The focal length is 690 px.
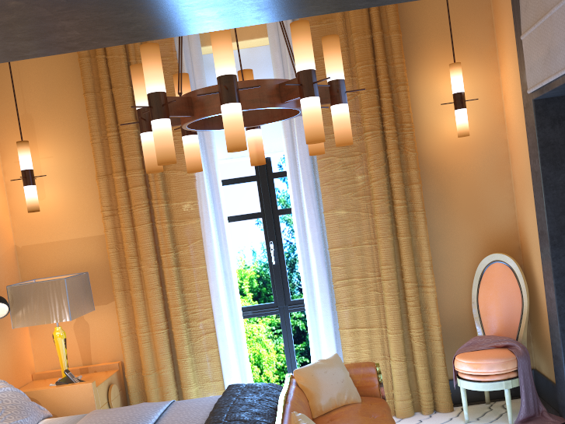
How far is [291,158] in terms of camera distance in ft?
17.2

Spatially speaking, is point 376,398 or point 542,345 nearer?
point 376,398

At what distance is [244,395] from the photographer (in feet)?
13.5

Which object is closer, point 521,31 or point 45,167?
point 521,31

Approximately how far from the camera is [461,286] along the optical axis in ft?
17.3

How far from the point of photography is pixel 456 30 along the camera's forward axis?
5.27 meters

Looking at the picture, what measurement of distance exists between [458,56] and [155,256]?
2.74 meters

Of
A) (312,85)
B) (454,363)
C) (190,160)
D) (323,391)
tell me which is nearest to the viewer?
(312,85)

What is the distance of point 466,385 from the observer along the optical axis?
4.69 m

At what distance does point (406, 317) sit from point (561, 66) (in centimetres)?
217

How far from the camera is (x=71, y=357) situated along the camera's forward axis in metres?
5.46

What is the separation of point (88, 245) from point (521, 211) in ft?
10.9

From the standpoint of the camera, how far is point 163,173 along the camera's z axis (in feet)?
17.3

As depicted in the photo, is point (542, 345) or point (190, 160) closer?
point (190, 160)

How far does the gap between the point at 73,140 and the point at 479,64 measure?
3.17 meters

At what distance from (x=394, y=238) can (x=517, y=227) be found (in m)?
0.97

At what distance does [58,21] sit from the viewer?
4.78 feet

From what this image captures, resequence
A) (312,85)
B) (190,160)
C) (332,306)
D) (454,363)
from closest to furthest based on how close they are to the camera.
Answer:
(312,85) → (190,160) → (454,363) → (332,306)

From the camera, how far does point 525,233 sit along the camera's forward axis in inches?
200

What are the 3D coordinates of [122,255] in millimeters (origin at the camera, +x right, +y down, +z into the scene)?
(-1220, 334, 5285)

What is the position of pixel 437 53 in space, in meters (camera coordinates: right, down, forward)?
(1.17, -1.20, 5.28)

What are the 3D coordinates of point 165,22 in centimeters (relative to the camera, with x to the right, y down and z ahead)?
(-26, -42, 156)

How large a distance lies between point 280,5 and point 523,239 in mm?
4089
